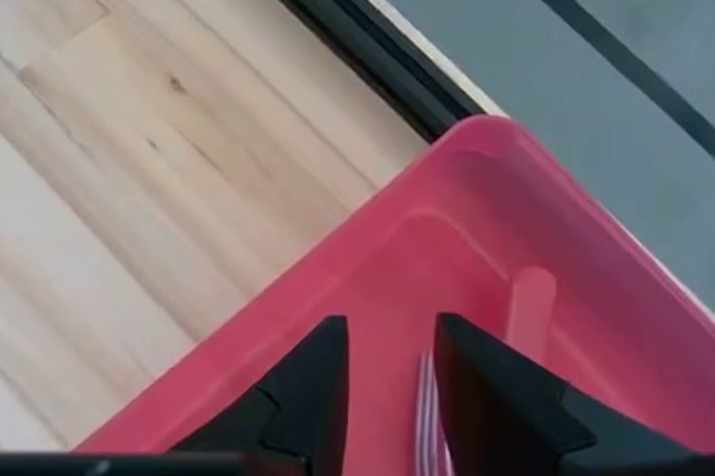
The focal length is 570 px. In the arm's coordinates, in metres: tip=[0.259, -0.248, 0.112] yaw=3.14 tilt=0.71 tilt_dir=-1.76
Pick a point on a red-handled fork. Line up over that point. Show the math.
Red-handled fork: at (427, 427)
Where the gripper would land: (322, 385)
Error right in the picture ≈ 0.042 m
Error up in the picture ≈ -0.016 m
Picture right, in the arm's axes = (cos(yaw), sin(yaw)) = (cos(3.14), sin(3.14)) = (-1.000, 0.002)
Picture up, in the arm's axes = (-sin(yaw), cos(yaw)) = (-0.002, -1.000)
Move = error right · picture right + error up · picture up = 0.042 · (-1.000, 0.002) + (-0.016) · (-0.002, -1.000) = (-0.042, 0.016) m
Goal = tip + move = (0.259, -0.248) + (-0.042, 0.016) = (0.217, -0.232) m
Length of the move = √((-0.042)² + 0.016²) = 0.045 m
Lined up already (within 0.02 m)? 0.045 ≥ 0.02, so no
